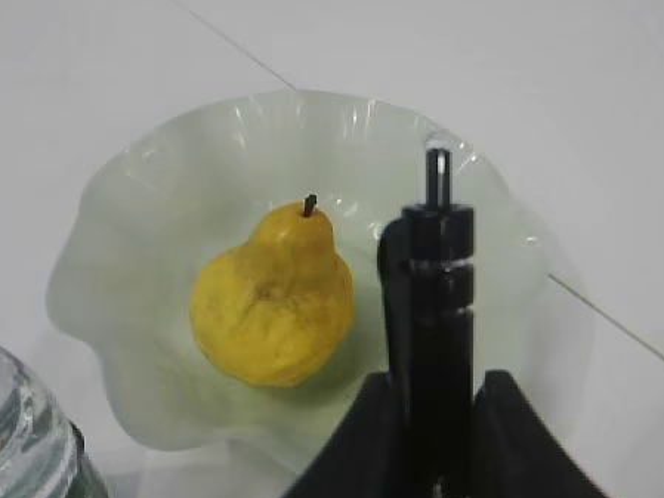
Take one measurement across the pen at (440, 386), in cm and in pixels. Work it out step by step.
Actual size ≈ 1.2 cm
Opposite edges: (392, 386), (472, 386)
Size in the image = 472 - 392 = 80 px
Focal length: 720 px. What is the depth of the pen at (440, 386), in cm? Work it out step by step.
Distance from the camera = focal length · actual size / size in the image = 720 · 1.2 / 80 = 10.8 cm
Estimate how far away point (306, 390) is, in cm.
34.7
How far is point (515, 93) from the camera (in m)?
0.521
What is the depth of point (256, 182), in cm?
40.1
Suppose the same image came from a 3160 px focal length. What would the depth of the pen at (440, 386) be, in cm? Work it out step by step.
Distance from the camera = focal length · actual size / size in the image = 3160 · 1.2 / 80 = 47.4 cm
